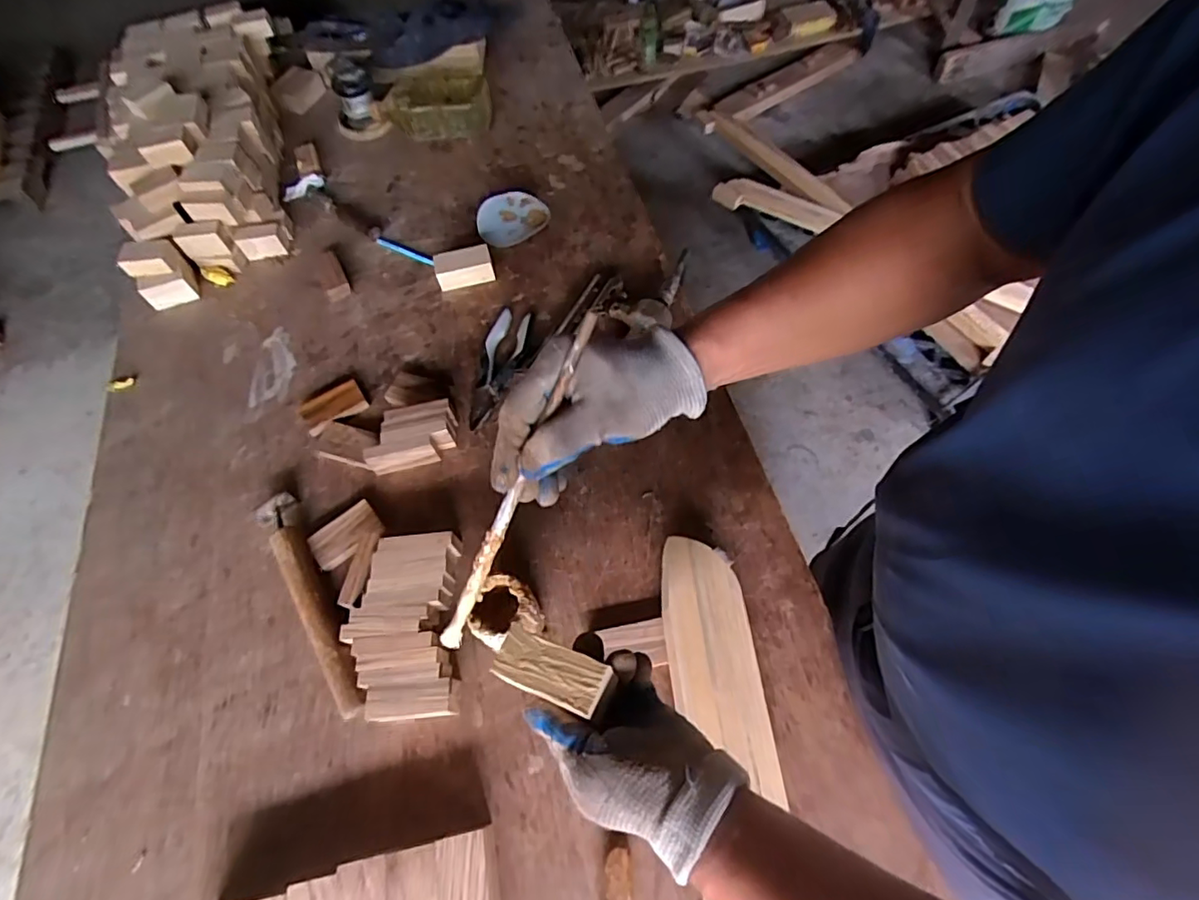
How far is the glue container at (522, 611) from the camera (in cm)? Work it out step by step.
Edges: (497, 573), (497, 651)
True size across the view ≈ 8.0 cm
Apparent size = 651 − 573 = 78 px
Focal length ≈ 560 px
Depth = focal length × true size / apparent size = 560 × 8.0 / 78 = 57.4 cm
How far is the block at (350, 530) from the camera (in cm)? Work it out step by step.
Edges: (314, 558), (376, 514)
True size across the view ≈ 9.0 cm
Apparent size = √((376 − 314)² + (558 − 514)²) = 76 px
Depth = focal length × true size / apparent size = 560 × 9.0 / 76 = 66.3 cm
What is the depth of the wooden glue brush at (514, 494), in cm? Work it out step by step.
Edges: (590, 309), (447, 647)
True size across the view ≈ 25.0 cm
Apparent size = √((590 − 447)² + (647 − 309)²) = 367 px
Depth = focal length × true size / apparent size = 560 × 25.0 / 367 = 38.1 cm
